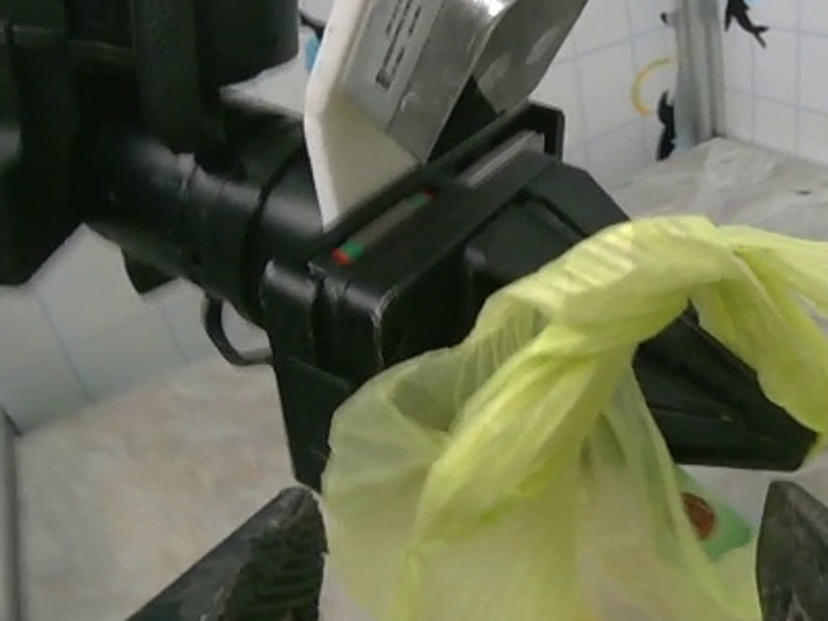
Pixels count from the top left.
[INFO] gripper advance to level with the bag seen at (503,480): 3.0 centimetres.
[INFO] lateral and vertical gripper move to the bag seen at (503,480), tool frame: Left: 0.6 centimetres, down: 2.0 centimetres.
